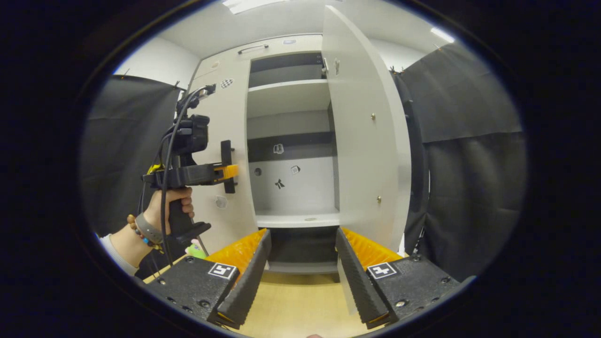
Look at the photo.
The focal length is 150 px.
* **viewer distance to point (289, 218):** 0.21 m
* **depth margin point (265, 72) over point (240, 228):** 0.03 m
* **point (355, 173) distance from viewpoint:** 0.10 m
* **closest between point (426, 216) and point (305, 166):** point (305, 166)
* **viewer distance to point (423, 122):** 0.29 m
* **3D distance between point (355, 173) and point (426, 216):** 0.44 m
